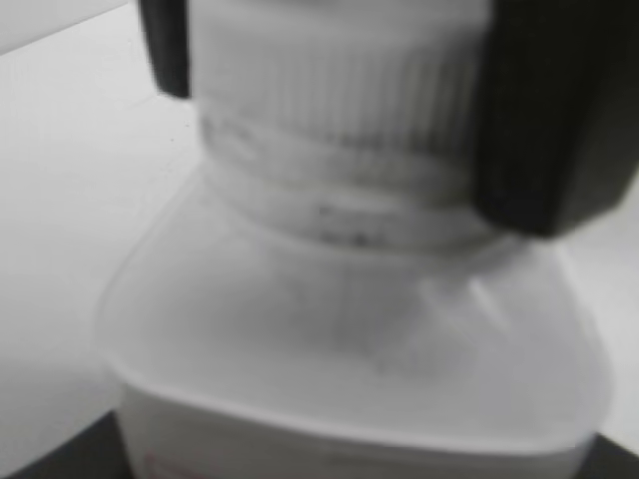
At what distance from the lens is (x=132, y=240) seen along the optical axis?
215mm

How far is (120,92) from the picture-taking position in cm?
34.9

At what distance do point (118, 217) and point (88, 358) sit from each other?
8.2 centimetres

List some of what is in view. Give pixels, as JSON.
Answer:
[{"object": "cap", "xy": [338, 89]}]

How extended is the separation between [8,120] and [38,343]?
197 millimetres

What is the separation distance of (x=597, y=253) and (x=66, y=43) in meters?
0.44

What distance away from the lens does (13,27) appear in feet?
1.37

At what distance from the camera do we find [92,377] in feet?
0.52

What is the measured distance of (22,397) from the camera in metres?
0.15

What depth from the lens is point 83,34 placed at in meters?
0.45

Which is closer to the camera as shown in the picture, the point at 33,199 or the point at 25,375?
the point at 25,375

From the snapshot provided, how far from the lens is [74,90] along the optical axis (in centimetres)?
34.7

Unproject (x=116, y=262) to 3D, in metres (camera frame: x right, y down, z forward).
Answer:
(-0.084, 0.016, 0.203)

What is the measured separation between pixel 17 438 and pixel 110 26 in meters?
0.44

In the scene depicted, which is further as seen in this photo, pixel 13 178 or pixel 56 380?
pixel 13 178

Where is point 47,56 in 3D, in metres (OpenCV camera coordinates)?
(-0.221, -0.136, 0.402)

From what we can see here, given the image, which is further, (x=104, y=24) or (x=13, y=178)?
(x=104, y=24)

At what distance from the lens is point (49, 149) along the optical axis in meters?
0.28
